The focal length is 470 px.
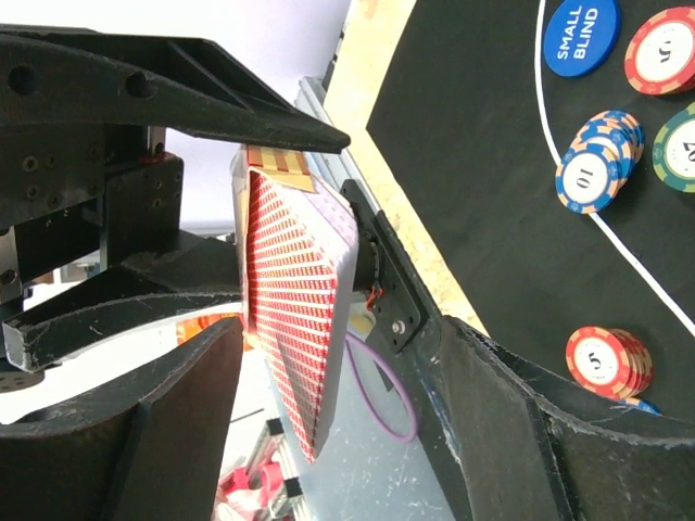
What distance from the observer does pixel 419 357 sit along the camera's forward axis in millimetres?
456

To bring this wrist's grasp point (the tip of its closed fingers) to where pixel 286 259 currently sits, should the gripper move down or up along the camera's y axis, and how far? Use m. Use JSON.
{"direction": "up", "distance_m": 0.028}

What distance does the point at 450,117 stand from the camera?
398mm

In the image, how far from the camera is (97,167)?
0.585 ft

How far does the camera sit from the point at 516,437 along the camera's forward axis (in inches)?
3.23

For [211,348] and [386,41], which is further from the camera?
[386,41]

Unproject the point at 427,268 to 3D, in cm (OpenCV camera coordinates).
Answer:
(7.4, 0.8, 44.2)

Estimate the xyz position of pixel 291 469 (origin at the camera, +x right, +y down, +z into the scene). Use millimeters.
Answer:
(-98, 365, 815)

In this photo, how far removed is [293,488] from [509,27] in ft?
2.416

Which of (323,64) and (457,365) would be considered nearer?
(457,365)

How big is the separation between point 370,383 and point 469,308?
0.639 feet

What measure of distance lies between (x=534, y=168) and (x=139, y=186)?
0.252 metres

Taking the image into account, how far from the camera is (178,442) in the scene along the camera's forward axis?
0.091 metres

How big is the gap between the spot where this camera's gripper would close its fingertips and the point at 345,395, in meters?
0.475

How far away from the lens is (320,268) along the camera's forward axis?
118 mm

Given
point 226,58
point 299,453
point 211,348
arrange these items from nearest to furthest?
point 211,348 → point 226,58 → point 299,453

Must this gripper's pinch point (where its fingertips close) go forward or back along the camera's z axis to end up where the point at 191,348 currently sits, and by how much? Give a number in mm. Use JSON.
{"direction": "back", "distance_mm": 38}

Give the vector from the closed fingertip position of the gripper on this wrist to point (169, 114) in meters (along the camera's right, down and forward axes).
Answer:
(-0.056, -0.077, 0.009)

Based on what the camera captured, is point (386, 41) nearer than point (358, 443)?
Yes

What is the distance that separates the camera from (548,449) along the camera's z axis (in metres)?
0.069

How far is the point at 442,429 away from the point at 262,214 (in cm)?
34.2

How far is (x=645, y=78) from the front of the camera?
242 millimetres

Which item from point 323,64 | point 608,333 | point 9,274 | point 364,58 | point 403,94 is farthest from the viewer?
point 323,64

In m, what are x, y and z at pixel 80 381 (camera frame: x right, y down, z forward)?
(-0.414, 0.188, 0.718)

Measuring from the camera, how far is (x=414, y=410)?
1.520 ft

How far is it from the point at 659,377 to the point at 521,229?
0.416 feet

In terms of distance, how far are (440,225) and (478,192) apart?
0.055m
